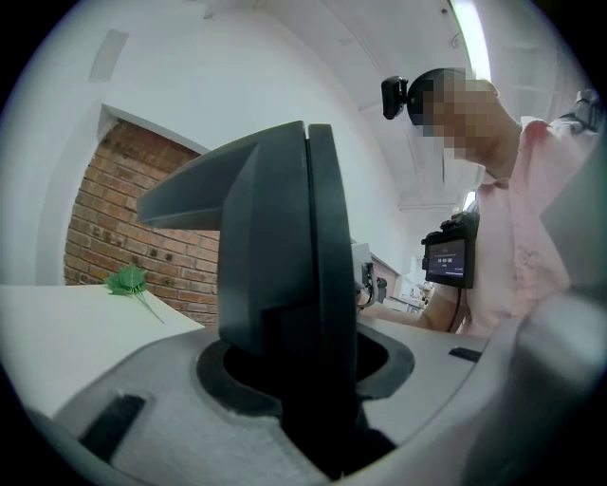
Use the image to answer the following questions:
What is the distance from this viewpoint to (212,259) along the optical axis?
2.241ft

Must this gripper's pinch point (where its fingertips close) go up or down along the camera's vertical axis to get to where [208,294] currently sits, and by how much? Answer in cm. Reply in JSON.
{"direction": "down", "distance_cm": 24.2}

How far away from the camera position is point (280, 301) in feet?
0.202

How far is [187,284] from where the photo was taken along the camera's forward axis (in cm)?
59.3

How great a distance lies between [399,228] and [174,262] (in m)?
3.567

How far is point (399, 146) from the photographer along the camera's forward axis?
1707mm

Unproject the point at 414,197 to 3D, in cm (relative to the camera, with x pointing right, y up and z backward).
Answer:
(245.2, 94.4, -261.3)

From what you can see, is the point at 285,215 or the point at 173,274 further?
the point at 173,274

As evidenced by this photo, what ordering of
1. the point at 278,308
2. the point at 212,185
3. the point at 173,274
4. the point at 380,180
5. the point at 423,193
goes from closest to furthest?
the point at 278,308, the point at 212,185, the point at 173,274, the point at 380,180, the point at 423,193

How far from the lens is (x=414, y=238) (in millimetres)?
3286

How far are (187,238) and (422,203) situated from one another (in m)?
3.903

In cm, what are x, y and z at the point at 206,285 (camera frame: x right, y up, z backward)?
(-52.1, -23.9, -66.1)

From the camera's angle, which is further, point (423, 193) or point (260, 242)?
point (423, 193)

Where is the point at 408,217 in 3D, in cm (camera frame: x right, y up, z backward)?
(254.5, 55.6, -300.0)

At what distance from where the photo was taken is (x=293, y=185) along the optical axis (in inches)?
2.77

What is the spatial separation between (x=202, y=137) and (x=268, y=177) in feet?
2.356

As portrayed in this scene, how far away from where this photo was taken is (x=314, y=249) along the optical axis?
0.063 meters

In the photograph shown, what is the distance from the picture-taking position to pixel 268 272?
0.214 feet

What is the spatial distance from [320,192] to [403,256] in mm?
4361

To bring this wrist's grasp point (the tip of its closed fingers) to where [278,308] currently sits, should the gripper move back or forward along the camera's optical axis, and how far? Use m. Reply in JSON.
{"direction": "back", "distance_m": 0.049}

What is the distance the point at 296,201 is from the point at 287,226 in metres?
0.013

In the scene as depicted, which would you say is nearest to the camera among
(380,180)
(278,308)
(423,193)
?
(278,308)

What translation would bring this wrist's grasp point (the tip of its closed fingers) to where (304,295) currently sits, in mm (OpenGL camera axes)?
(-7, 29, 50)

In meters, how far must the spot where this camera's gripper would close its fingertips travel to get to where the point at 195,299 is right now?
0.815

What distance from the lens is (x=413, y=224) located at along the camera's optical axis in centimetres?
310.1

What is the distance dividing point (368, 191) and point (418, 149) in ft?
4.168

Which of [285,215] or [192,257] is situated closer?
[285,215]
